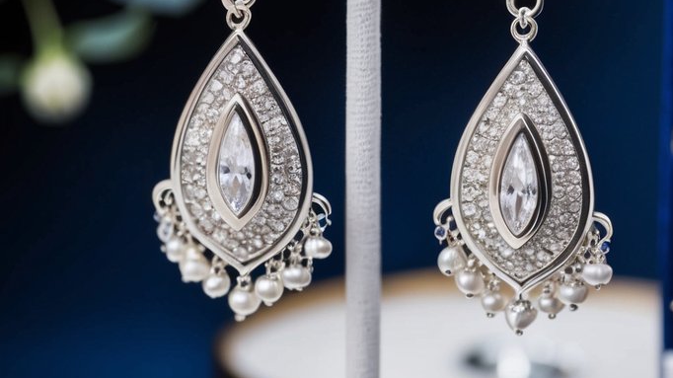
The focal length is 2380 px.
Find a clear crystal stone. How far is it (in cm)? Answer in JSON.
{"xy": [237, 165], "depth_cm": 29.1}
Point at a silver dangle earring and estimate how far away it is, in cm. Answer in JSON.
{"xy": [524, 171], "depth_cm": 28.5}
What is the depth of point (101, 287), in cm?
46.4
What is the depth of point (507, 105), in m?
0.29
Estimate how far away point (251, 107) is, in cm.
29.1
